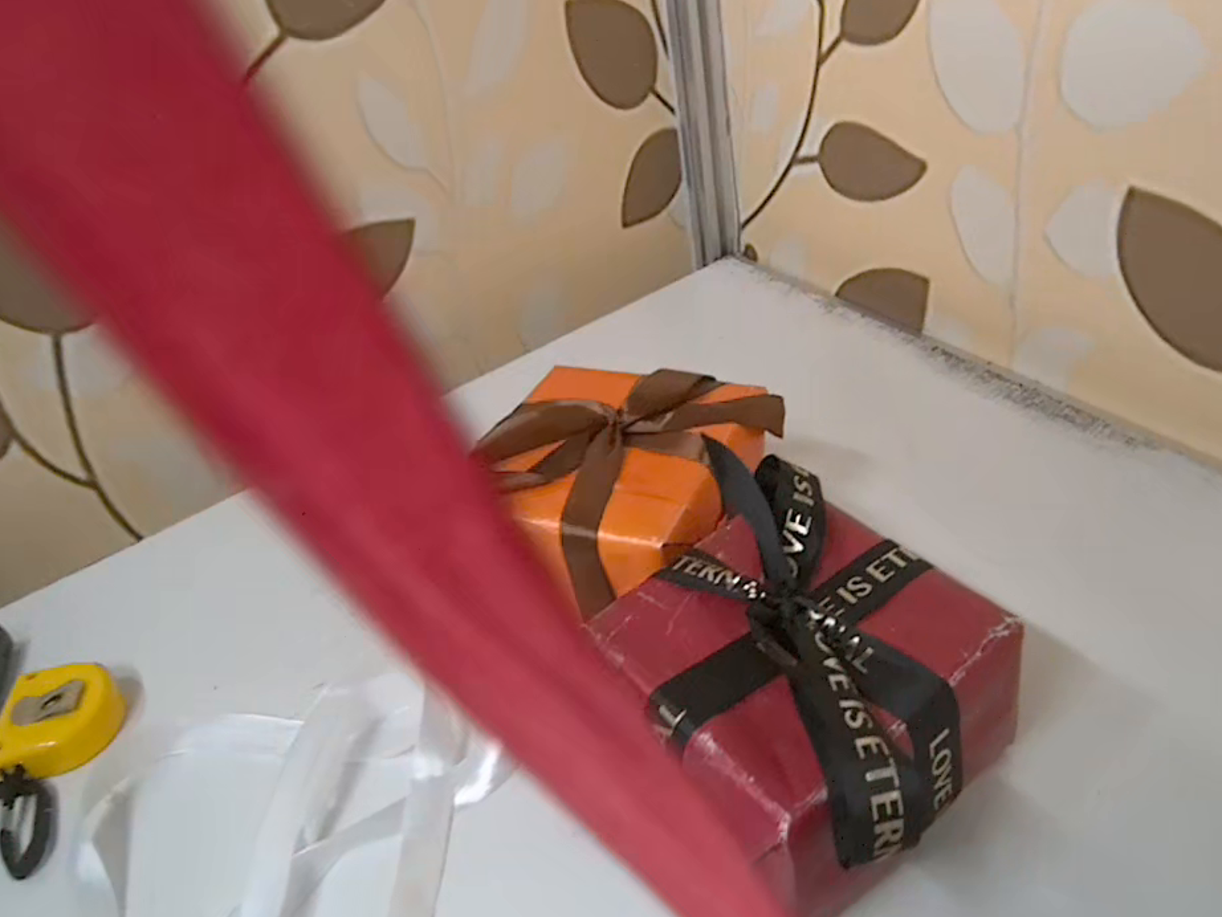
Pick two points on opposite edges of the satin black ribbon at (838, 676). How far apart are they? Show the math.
True size ≈ 14.1 cm
Endpoints: (675, 561), (959, 763)
Size in pixels = √((959 - 675)² + (763 - 561)²) = 349 px
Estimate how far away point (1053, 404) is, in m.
0.582
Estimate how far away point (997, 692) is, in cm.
35.8
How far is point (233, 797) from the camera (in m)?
0.435
